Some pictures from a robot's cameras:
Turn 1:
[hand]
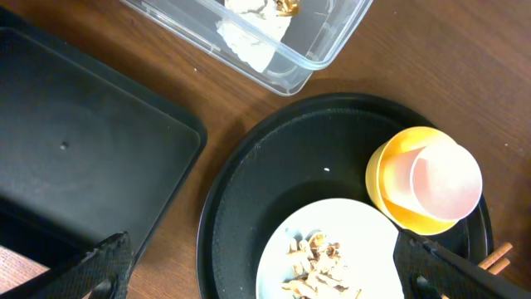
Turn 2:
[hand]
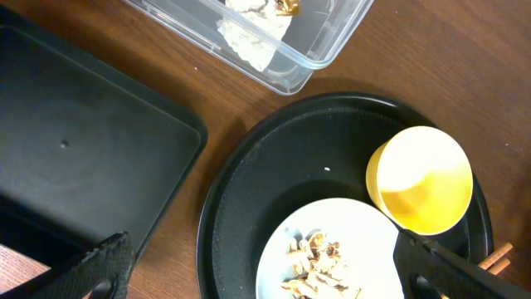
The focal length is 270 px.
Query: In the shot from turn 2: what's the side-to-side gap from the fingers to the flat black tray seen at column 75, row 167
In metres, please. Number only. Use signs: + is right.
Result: -0.204
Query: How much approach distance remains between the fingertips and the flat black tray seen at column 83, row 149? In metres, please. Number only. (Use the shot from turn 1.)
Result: 0.189
